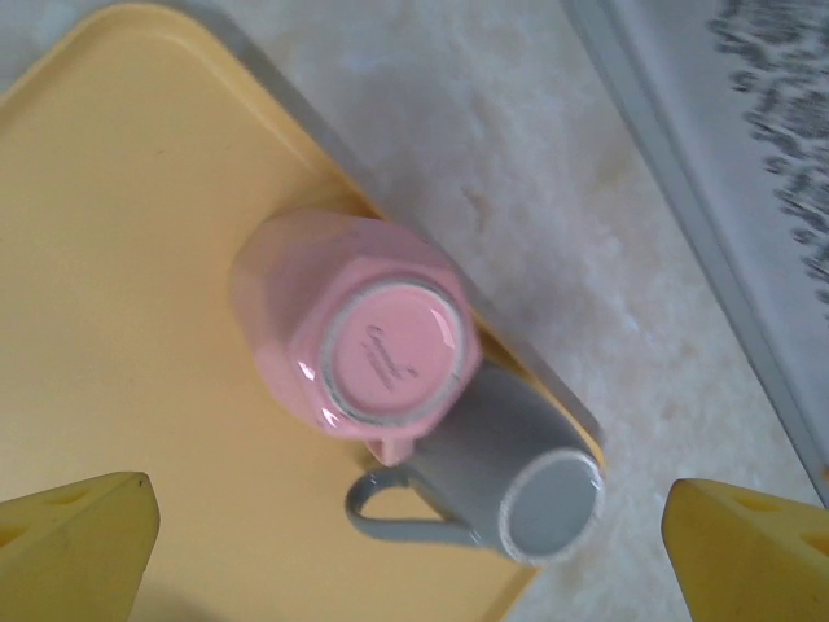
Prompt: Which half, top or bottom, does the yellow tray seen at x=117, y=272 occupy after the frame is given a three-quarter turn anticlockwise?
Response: Top.

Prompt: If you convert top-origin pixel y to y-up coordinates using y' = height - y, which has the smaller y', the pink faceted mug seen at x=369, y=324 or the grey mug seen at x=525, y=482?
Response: The grey mug.

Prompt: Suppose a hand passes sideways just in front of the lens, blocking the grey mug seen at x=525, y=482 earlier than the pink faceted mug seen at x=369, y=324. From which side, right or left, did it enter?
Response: Right.

